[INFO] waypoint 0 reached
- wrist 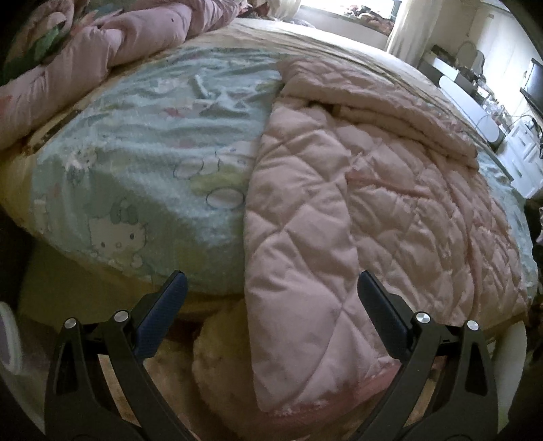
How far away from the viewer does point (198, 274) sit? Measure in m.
Somewhere near 0.176 m.
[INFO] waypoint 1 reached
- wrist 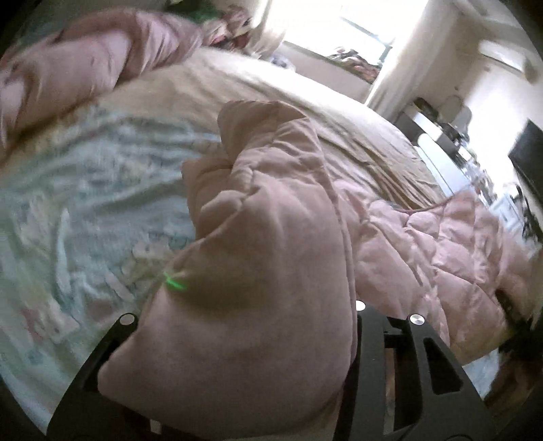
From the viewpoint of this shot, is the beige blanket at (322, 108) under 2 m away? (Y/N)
Y
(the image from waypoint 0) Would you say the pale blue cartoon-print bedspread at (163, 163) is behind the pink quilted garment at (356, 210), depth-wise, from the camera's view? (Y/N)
Y
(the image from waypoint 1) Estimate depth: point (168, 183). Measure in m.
0.289 m, roughly.
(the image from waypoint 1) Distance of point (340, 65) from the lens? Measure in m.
Estimated at 1.969 m.
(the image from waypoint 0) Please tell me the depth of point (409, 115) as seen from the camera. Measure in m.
Around 0.269 m.
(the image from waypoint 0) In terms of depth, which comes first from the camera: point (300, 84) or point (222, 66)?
Point (300, 84).
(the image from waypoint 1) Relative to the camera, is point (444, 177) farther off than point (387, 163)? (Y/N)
Y
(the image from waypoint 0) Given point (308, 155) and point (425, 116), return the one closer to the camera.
Should be point (308, 155).
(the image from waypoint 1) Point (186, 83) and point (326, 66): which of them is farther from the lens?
Looks like point (326, 66).
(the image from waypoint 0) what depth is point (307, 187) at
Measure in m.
0.164 m or so.
